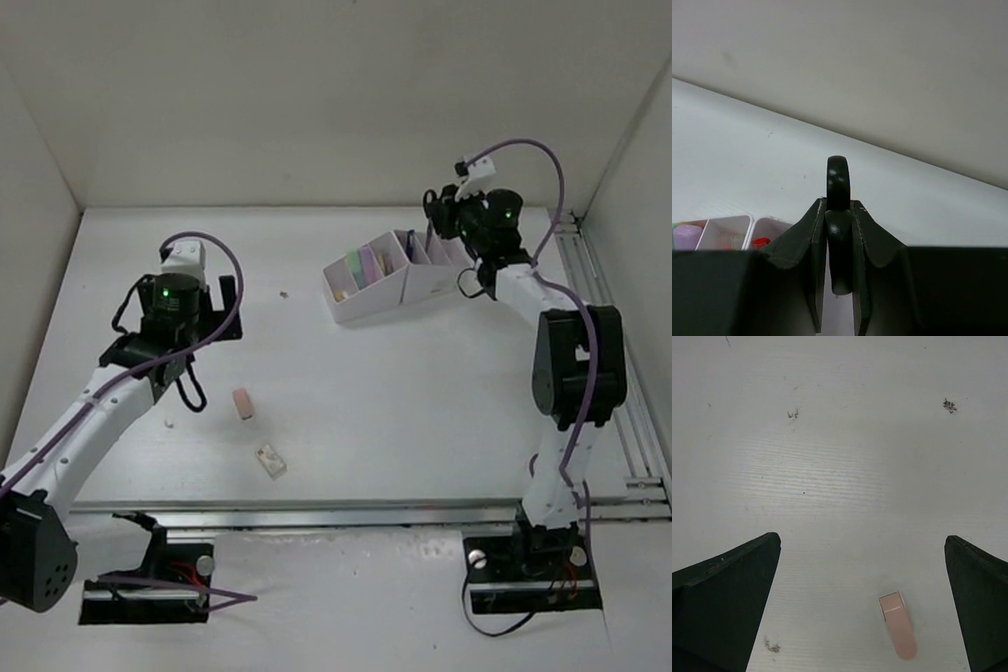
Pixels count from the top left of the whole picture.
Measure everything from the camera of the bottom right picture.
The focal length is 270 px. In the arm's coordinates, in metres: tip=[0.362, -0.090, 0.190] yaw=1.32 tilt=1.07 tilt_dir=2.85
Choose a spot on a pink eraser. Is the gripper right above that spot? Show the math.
Pink eraser: at (898, 625)
Where the gripper would land: (853, 550)
Error right in the image ~ 0.046 m
Error up in the image ~ -0.076 m
Image right, in the arm's axes = (cos(yaw), sin(yaw)) = (cos(1.32), sin(1.32)) = (0.248, 0.969)
Image up, in the arm's axes = (-sin(yaw), cos(yaw)) = (-0.969, 0.248)
Move = error right * image right + error up * image up = 0.046 * (0.248, 0.969) + (-0.076) * (-0.969, 0.248) = (0.085, 0.026) m
Goal = tip + move = (0.362, -0.090) + (0.085, 0.026) = (0.447, -0.064) m
Length of the move = sqrt(0.085**2 + 0.026**2) = 0.089 m
Lined up (within 0.02 m)? 0.089 >= 0.02, so no
